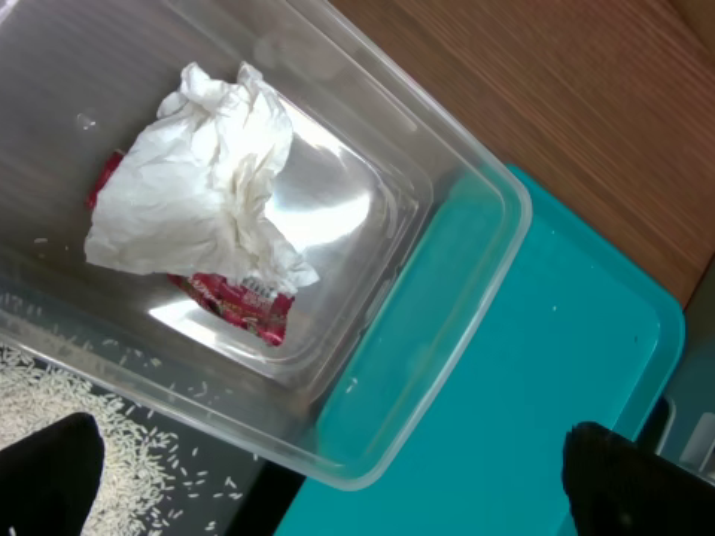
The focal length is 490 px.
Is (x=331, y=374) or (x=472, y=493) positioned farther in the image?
(x=472, y=493)

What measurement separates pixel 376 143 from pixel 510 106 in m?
0.124

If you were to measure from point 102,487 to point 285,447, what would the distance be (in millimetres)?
145

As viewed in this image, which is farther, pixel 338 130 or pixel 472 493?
pixel 472 493

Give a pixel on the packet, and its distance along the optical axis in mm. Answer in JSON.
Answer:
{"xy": [248, 298], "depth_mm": 275}

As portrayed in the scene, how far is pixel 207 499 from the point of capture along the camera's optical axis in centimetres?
32.5

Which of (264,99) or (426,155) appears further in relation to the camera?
(426,155)

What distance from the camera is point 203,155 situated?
25.4cm

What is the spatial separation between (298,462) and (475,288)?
128mm

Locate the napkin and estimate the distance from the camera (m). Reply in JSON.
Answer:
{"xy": [207, 177], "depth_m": 0.257}

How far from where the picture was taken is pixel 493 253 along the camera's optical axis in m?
0.266

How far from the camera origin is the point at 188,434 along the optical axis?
12.33 inches

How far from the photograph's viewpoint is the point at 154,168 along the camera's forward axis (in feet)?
0.786

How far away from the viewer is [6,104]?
0.250 metres

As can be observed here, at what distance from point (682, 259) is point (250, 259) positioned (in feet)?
1.396

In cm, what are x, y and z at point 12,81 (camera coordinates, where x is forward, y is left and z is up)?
(25.0, 18.5, 10.1)

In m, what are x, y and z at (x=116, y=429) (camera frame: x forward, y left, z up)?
(0.295, 0.151, -0.101)

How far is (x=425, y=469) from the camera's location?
1.279ft

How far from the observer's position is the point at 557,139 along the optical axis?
39.8 centimetres
